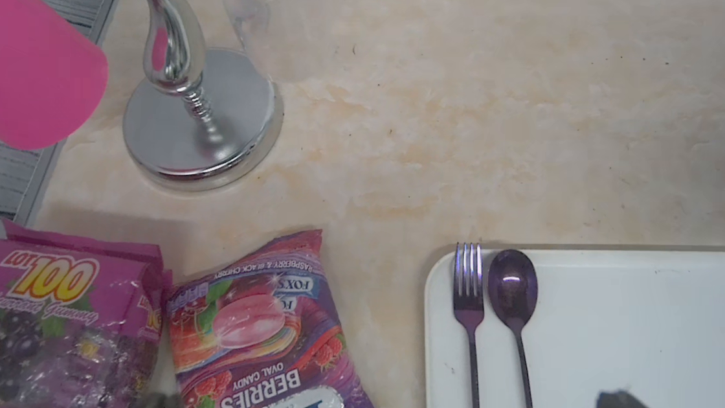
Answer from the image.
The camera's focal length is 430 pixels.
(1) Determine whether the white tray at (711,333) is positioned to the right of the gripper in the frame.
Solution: yes
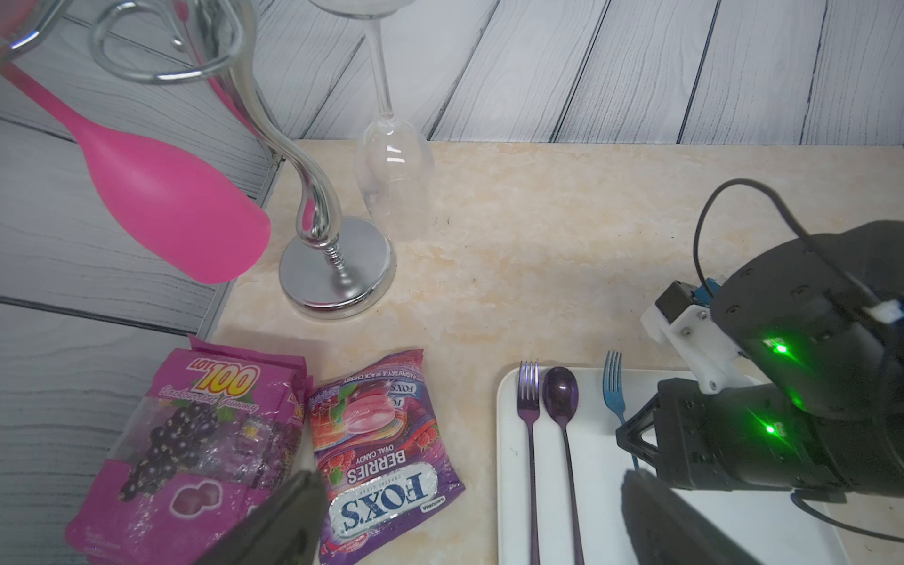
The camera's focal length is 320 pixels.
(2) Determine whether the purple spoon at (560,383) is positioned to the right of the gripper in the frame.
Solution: yes
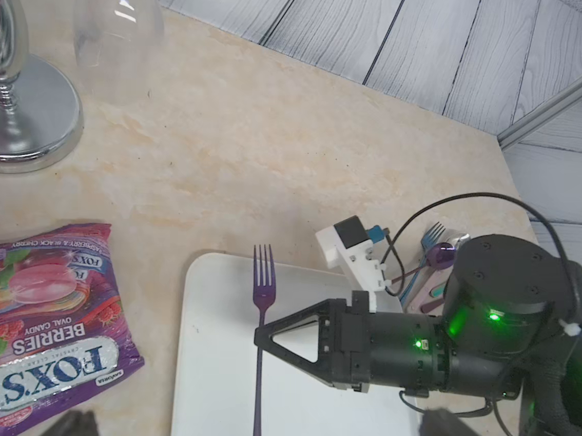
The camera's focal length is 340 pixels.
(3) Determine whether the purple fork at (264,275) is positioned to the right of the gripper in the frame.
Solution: yes
